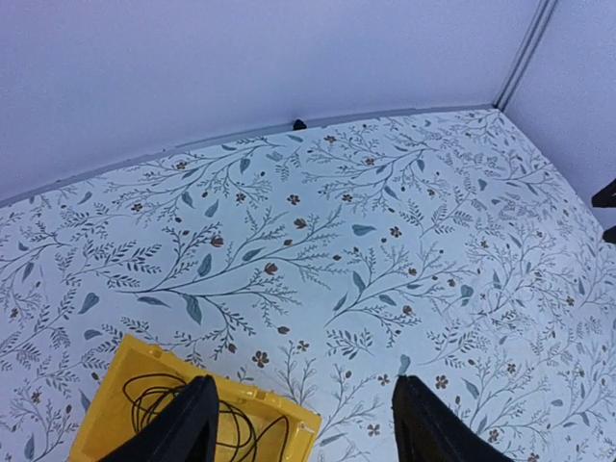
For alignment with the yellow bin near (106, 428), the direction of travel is left.
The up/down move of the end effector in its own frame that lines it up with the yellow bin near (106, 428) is 14.5 cm down.
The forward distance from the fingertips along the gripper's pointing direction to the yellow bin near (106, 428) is 4.4 cm.
